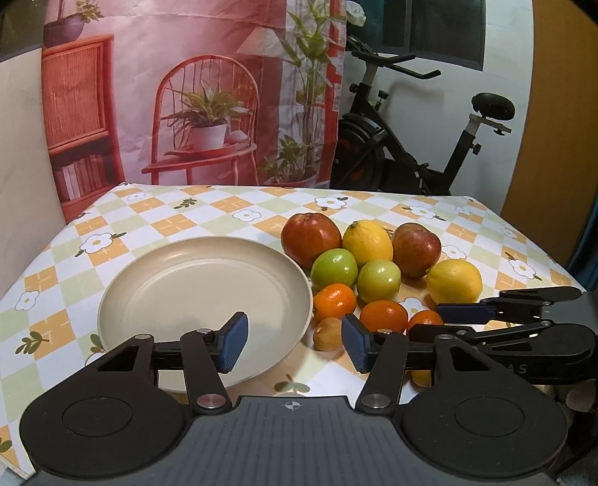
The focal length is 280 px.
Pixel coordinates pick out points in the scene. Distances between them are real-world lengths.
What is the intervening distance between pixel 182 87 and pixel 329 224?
0.731m

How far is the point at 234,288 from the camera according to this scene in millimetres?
278

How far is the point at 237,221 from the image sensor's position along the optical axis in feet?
1.349

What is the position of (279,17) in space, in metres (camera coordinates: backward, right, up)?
(-0.786, -0.052, 0.899)

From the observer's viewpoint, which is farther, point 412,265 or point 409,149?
point 409,149

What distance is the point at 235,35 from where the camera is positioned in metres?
0.723

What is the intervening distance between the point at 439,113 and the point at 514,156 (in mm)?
470

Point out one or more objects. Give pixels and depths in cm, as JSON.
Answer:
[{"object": "small brown fruit", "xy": [328, 335], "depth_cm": 21.5}, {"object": "printed backdrop", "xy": [187, 94], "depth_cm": 72.9}, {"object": "empty cream plate", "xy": [187, 284], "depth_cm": 27.4}, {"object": "exercise bike", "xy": [396, 149], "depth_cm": 124.1}]

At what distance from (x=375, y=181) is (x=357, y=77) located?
0.579m

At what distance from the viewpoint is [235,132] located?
3.070ft

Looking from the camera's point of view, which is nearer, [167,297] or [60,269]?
[167,297]

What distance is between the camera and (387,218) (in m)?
0.458

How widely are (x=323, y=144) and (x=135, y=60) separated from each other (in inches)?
37.52

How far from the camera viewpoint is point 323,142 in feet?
4.253

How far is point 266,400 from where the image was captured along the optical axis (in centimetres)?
6.1

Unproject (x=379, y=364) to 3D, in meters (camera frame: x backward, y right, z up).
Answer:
(-0.078, 0.027, -0.034)

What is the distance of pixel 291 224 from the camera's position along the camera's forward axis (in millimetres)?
310
